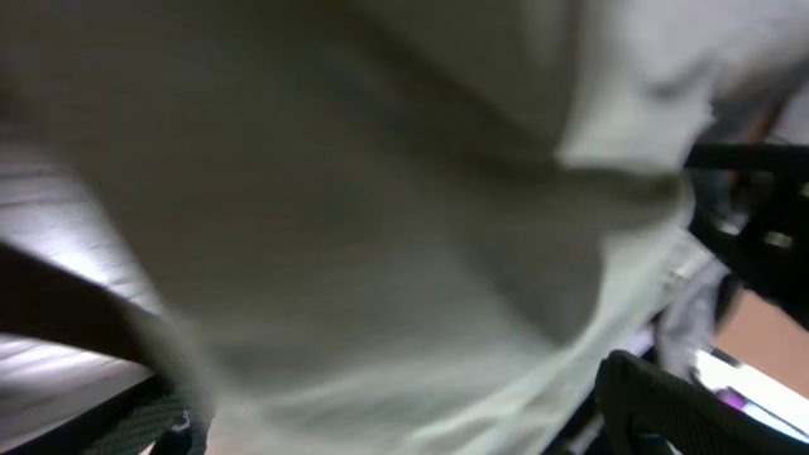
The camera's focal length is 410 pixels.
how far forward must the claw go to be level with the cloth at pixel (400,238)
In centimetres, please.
3.3 centimetres from the fingertips.
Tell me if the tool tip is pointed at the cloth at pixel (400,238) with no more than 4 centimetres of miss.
Yes.
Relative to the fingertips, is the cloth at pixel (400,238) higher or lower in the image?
The cloth at pixel (400,238) is higher in the image.
